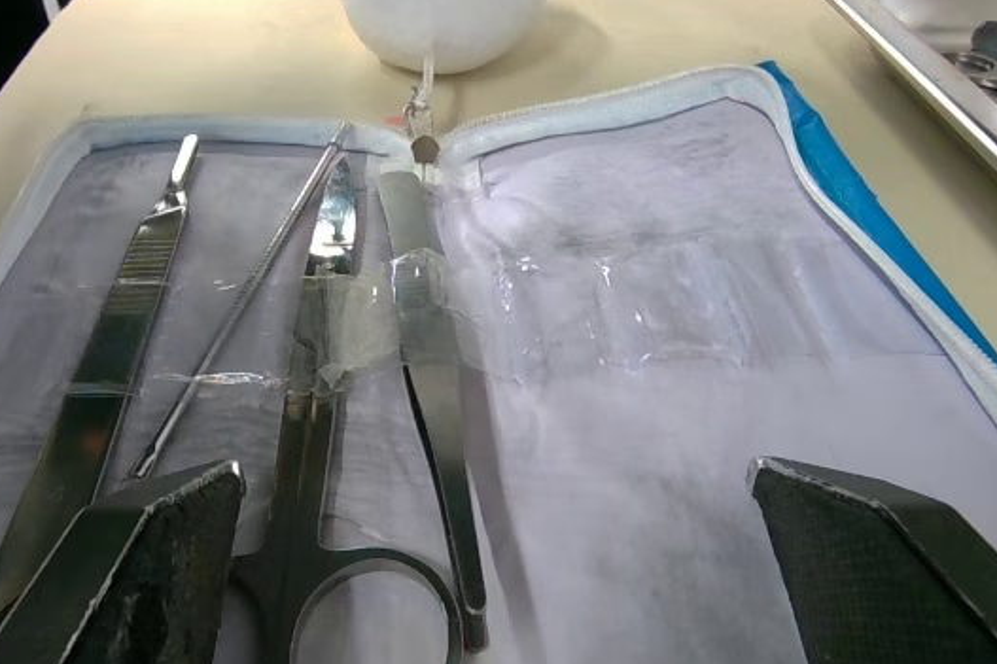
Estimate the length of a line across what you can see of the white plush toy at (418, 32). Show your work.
Real size ≈ 4.6 cm
Endpoints: (356, 32), (523, 32)
Size in the image = 523 − 356 = 167 px
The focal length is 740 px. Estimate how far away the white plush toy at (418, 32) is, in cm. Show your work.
Depth = focal length × real size / size in the image = 740 × 4.6 / 167 = 20.4 cm
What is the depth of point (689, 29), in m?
0.224
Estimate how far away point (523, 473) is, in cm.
10.9
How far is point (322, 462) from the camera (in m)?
0.113
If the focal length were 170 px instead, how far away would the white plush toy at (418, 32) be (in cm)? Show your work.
Depth = focal length × real size / size in the image = 170 × 4.6 / 167 = 4.7 cm
